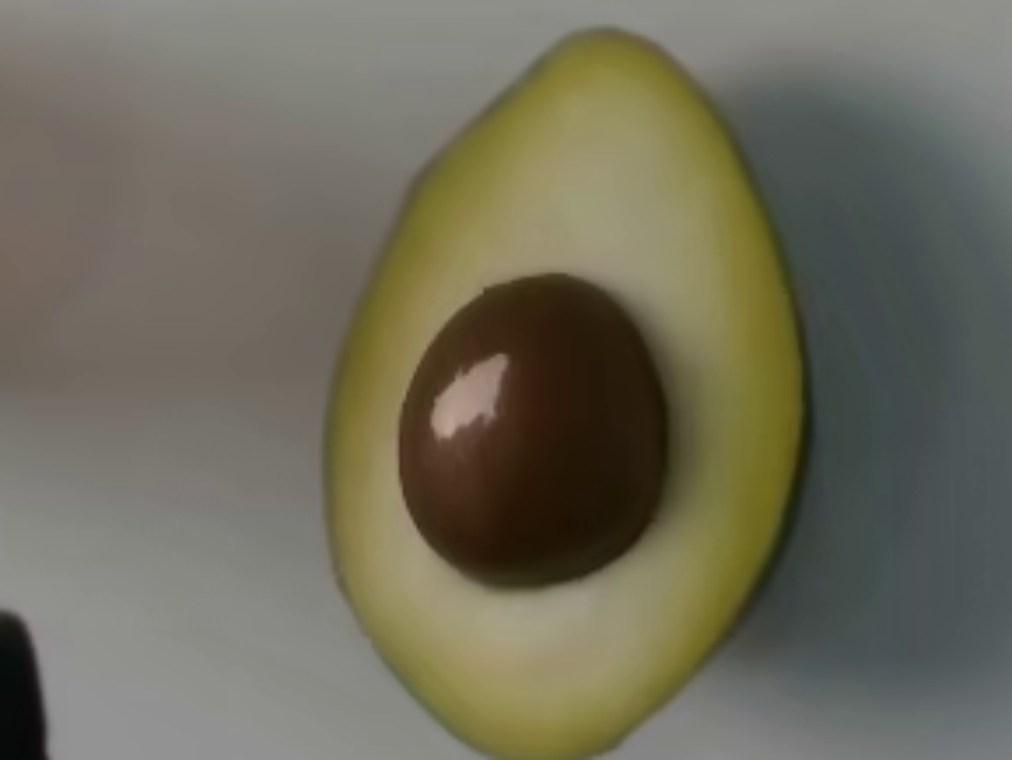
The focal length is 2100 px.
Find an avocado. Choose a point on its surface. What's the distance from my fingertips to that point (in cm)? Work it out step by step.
Where the fingertips would meet: at (877, 678), depth ≈ 12.0 cm
Avocado: at (565, 411), depth ≈ 26.2 cm
Ahead = object depth − fingertip depth = 26.2 − 12.0 = 14.2 cm
Right of the fingertips ≈ -3.3 cm
Down from the fingertips ≈ 0.3 cm
Total distance = √(ahead² + right² + down²) = √(14.2² + (-3.3)² + 0.3²) = 14.6 cm
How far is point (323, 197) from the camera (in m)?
0.314
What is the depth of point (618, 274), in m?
0.277
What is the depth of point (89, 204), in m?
0.318
